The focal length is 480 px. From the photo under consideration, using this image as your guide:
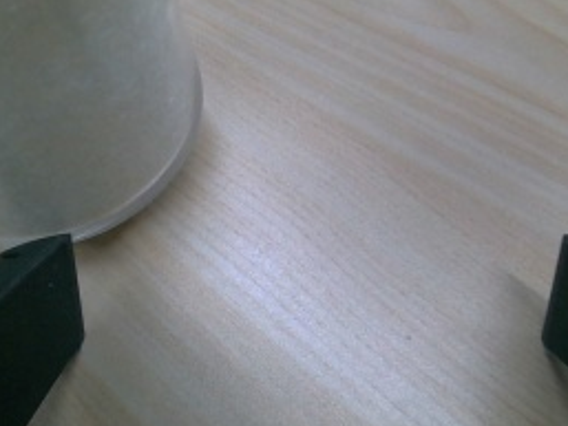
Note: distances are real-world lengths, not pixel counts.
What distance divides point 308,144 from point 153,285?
0.196 ft

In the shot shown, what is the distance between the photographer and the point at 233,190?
0.440 ft

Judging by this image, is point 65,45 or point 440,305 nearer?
point 65,45

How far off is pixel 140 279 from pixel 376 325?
2.35 inches

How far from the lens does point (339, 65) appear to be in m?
0.156

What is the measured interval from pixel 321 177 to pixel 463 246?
1.66 inches

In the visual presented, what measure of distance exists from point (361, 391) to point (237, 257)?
0.044 meters

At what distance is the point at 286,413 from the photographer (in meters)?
0.106

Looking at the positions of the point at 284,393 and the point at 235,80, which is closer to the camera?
the point at 284,393

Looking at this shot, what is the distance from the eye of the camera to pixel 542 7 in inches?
6.79

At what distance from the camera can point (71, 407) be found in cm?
10.5

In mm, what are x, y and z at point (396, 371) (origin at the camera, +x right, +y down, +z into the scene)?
(26, 37, 111)

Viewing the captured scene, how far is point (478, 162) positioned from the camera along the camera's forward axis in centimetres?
14.0

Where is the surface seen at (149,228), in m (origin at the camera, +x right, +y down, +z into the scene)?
(-0.036, 0.004, 0.127)

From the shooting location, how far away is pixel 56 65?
8.3cm

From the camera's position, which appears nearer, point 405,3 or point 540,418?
point 540,418

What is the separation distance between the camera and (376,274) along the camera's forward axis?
123 mm

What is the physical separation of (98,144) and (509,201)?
0.352 ft

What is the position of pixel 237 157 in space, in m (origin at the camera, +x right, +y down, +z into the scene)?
(-0.014, -0.016, 0.139)

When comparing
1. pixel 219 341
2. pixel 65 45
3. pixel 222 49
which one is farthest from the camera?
pixel 222 49

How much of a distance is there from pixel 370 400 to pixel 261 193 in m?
0.060

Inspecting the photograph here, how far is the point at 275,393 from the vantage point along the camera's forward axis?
0.356ft

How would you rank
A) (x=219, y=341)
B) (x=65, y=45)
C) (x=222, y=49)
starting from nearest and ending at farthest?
(x=65, y=45)
(x=219, y=341)
(x=222, y=49)
